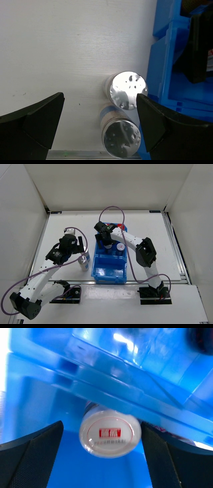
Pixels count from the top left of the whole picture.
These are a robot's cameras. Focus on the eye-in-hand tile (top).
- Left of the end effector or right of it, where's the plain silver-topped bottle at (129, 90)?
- right
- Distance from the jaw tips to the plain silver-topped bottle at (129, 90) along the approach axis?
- about 0.03 m
